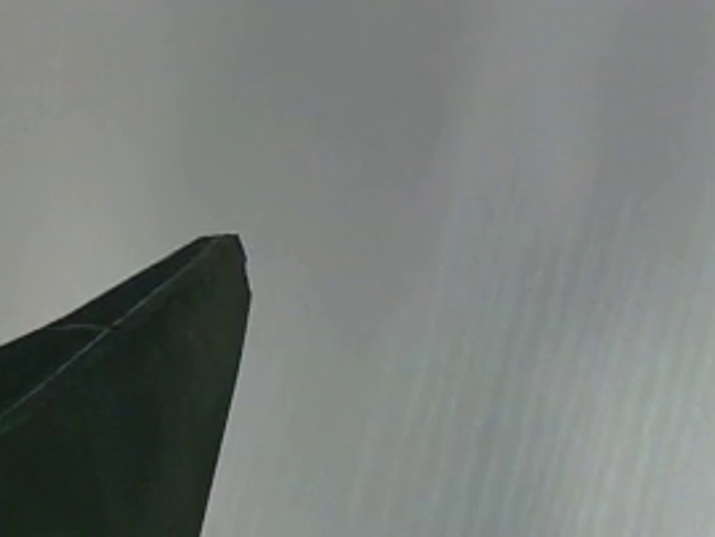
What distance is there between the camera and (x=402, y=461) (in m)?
0.26

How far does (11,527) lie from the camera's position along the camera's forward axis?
91 mm

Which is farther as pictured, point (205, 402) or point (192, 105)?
point (192, 105)

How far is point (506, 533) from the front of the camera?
25.7 cm

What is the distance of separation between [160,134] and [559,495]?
128 mm

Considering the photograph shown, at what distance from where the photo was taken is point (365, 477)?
0.26 m

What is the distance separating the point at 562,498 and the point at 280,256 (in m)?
0.09

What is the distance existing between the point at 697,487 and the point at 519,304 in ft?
0.21

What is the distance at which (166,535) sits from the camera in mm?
127

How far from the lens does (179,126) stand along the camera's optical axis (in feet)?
0.81

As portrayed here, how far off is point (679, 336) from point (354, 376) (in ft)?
0.26

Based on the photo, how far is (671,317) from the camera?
0.25 m

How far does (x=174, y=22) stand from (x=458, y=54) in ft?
0.22

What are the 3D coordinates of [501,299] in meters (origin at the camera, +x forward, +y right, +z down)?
(0.248, 0.034, 0.007)

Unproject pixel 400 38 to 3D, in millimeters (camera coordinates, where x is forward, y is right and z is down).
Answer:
(240, 10, -54)

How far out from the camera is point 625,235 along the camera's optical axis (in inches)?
9.59

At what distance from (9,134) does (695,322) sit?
167 mm

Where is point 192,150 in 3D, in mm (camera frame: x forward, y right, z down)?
(248, -38, -28)

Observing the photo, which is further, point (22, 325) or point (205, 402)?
point (22, 325)

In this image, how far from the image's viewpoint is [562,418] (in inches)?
9.90
